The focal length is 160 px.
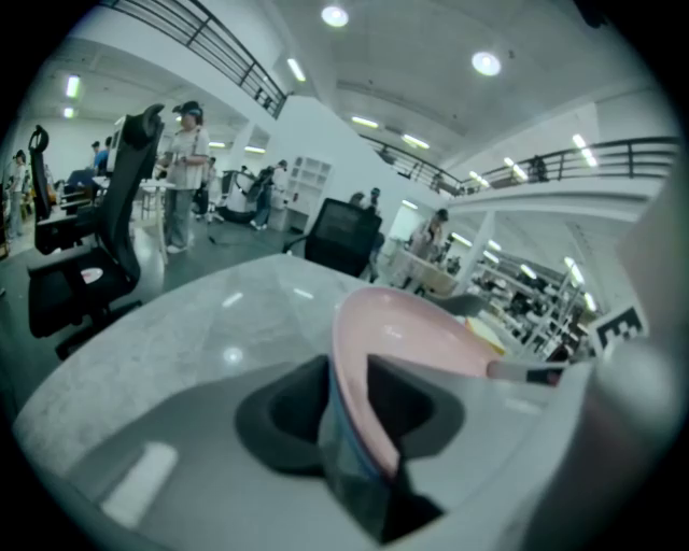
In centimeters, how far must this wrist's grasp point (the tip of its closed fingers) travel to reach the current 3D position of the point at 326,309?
15.4

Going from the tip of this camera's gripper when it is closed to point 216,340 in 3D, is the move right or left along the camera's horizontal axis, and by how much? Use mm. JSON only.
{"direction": "left", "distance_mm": 147}

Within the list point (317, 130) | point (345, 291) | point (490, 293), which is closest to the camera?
point (345, 291)

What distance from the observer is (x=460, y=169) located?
506.0cm

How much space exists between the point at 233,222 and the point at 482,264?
16.704 feet

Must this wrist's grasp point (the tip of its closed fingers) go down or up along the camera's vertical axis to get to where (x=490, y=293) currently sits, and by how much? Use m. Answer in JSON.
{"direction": "down", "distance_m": 0.259}

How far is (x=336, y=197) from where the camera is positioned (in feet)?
11.716

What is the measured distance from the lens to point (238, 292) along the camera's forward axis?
0.221 meters

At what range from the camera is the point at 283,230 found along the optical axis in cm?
347.9

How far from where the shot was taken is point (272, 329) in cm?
18.5

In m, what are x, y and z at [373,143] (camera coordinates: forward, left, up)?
(4.482, -0.883, 4.388)

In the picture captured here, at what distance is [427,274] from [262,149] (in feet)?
17.993

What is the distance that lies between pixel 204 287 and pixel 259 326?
0.117m

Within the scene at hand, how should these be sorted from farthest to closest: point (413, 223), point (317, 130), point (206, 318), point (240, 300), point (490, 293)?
point (413, 223) > point (317, 130) > point (490, 293) > point (240, 300) > point (206, 318)

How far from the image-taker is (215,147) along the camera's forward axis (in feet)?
11.793

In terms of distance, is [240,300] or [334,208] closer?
[240,300]

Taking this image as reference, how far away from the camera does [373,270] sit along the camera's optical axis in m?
0.928

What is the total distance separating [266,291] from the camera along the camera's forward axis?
250 millimetres

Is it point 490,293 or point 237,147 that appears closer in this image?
point 490,293

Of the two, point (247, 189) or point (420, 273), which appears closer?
point (420, 273)

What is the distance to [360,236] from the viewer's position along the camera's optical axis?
3.797 feet

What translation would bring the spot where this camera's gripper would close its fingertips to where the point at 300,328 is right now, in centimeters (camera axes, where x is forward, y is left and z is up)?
(9.3, 6.8, -1.7)

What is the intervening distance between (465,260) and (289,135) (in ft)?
16.524

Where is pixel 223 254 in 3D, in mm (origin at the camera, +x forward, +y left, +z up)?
(1794, 1590, 269)

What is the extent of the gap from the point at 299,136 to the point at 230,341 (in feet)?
15.126

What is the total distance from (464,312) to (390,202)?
11.139 feet

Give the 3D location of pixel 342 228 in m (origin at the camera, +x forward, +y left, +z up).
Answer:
(1.155, 0.026, 0.341)
